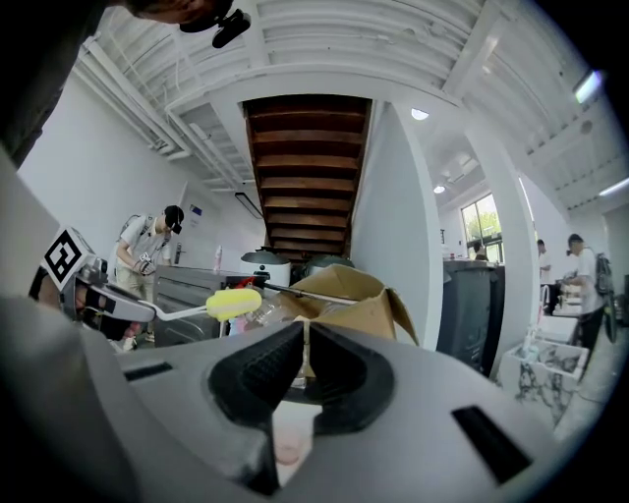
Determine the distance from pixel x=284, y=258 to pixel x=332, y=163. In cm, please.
116.1 centimeters
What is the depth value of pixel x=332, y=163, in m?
1.489 meters
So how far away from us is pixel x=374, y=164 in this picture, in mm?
1389 millimeters
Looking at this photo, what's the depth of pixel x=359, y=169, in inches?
58.2 inches
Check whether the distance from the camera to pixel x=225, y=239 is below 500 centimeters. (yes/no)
yes
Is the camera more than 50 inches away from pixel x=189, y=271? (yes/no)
no
